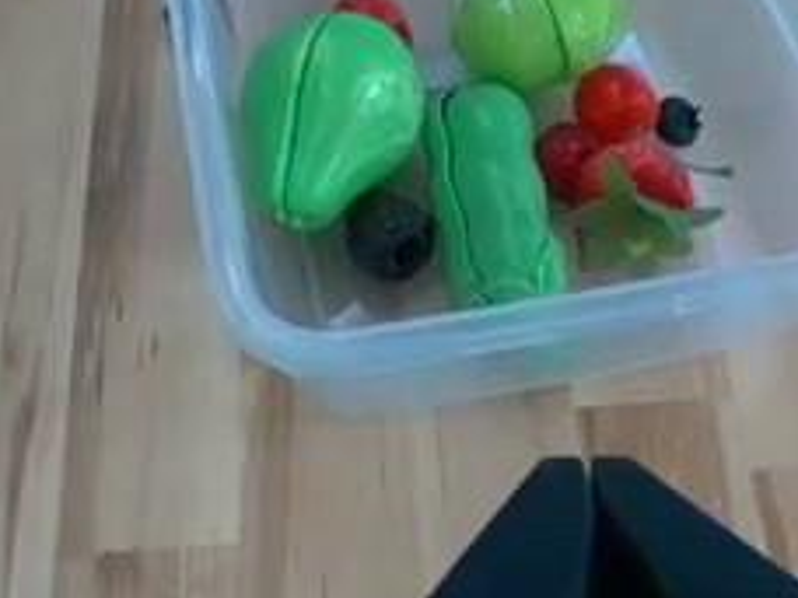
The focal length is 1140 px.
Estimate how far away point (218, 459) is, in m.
0.291
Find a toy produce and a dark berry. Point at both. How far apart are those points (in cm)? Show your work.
Toy produce: pixel (334, 82), depth ~ 30.2 cm
Dark berry: pixel (386, 222), depth ~ 31.5 cm
Gap in the image plane ~ 3.8 cm
Depth gap = 31.5 - 30.2 = 1.3 cm
Total distance = sqrt(gap in the image plane**2 + depth gap**2) = sqrt(3.8**2 + 1.3**2) = 4.0 cm
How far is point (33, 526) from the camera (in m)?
0.278
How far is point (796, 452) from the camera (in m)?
0.307
